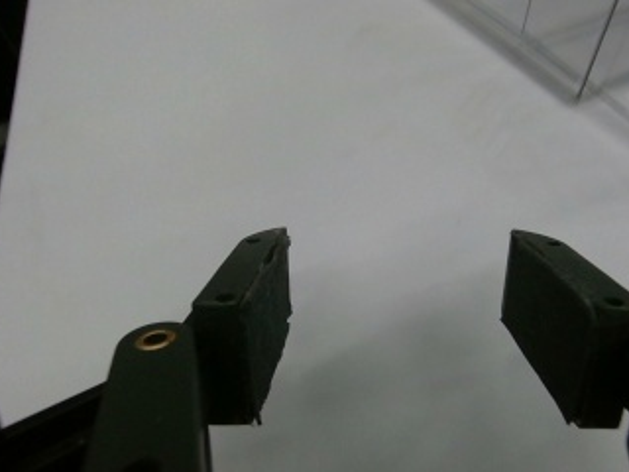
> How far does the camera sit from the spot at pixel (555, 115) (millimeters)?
189
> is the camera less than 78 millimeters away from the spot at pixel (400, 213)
No.
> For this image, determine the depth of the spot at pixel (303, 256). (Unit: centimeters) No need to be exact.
16
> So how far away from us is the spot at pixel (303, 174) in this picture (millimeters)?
187
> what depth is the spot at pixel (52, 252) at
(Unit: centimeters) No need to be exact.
18
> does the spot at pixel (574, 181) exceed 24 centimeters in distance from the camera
No.
